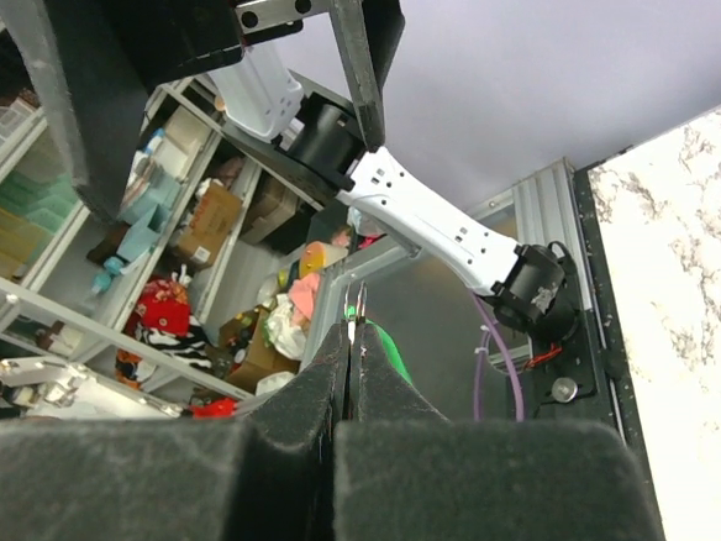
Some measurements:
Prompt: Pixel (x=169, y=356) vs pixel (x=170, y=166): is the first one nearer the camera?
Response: Yes.

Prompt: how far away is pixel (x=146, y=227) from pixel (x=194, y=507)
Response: 7.7 ft.

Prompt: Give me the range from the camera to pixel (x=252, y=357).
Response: 7.1 ft.

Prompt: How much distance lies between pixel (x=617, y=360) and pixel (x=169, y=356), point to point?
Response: 6.0 ft.

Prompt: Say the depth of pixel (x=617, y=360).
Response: 1.8 ft.

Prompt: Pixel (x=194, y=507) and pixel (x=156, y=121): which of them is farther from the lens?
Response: Pixel (x=156, y=121).

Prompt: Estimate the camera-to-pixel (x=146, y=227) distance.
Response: 7.1 ft.

